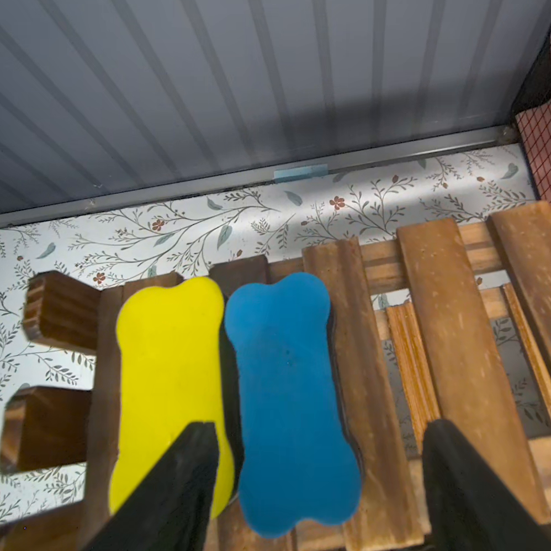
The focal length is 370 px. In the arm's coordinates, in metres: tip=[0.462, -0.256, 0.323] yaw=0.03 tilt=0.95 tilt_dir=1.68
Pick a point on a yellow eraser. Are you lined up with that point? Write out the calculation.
Yellow eraser: pixel (164, 385)
Going straight down, the gripper lands at: (321, 438)
Offset right in the image ≈ -0.053 m
Offset up in the image ≈ 0.016 m
Image right, in the arm's axes = (cos(yaw), sin(yaw)) = (cos(0.03), sin(0.03)) = (1.000, 0.030)
Image up, in the arm's axes = (-sin(yaw), cos(yaw)) = (-0.030, 1.000)
Move = offset right * image right + offset up * image up = -0.053 * (1.000, 0.030) + 0.016 * (-0.030, 1.000) = (-0.053, 0.014) m
Target = tip + move = (0.462, -0.256) + (-0.053, 0.014) = (0.409, -0.242) m
Length of the move = sqrt((-0.053)^2 + 0.014^2) = 0.055 m
Lined up (within 0.02 m)? 0.055 >= 0.02, so no
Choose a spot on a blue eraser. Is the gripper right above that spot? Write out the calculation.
Blue eraser: pixel (290, 403)
Going straight down, the gripper lands at: (321, 438)
Offset right in the image ≈ -0.010 m
Offset up in the image ≈ 0.009 m
Image right, in the arm's axes = (cos(yaw), sin(yaw)) = (cos(0.03), sin(0.03)) = (1.000, 0.030)
Image up, in the arm's axes = (-sin(yaw), cos(yaw)) = (-0.030, 1.000)
Move = offset right * image right + offset up * image up = -0.010 * (1.000, 0.030) + 0.009 * (-0.030, 1.000) = (-0.010, 0.009) m
Target = tip + move = (0.462, -0.256) + (-0.010, 0.009) = (0.452, -0.247) m
Length of the move = sqrt((-0.010)^2 + 0.009^2) = 0.013 m
Lined up (within 0.02 m)? 0.013 < 0.02, so yes
